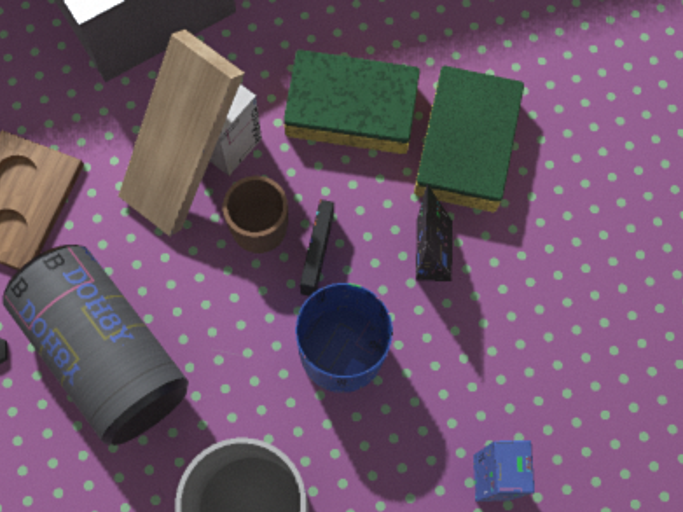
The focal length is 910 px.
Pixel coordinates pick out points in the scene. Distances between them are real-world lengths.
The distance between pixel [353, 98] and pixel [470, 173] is 0.100 meters.
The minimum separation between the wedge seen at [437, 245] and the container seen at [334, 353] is 0.043 meters.
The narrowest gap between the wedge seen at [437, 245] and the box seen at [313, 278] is 0.059 meters.
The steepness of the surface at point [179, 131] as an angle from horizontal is 51°.
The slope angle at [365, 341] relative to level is 0°.
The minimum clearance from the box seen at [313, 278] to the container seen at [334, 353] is 0.012 meters.
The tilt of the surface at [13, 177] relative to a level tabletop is 0°.
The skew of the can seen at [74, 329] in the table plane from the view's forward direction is 42°.
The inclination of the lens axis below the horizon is 72°.
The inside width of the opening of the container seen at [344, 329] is 0.059 meters.
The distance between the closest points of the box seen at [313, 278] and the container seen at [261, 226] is 0.018 meters.
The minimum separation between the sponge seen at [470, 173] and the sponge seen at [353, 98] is 0.011 meters.
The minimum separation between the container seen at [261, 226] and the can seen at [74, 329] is 0.084 meters.
